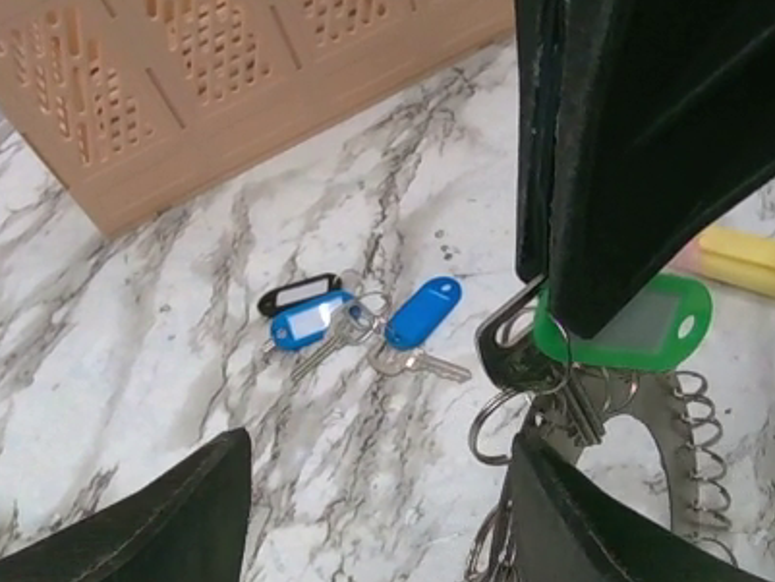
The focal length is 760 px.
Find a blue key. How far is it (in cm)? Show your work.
Pixel: (435, 298)
Edge pixels: (391, 345), (455, 280)
Apparent span = √((455 − 391)² + (345 − 280)²) = 91 px
Actual span ≈ 4.8 cm
Depth = focal length × actual span / apparent span = 760 × 4.8 / 91 = 40.1 cm
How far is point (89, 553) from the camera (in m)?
0.087
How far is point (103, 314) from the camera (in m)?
0.456
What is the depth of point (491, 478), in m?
0.318
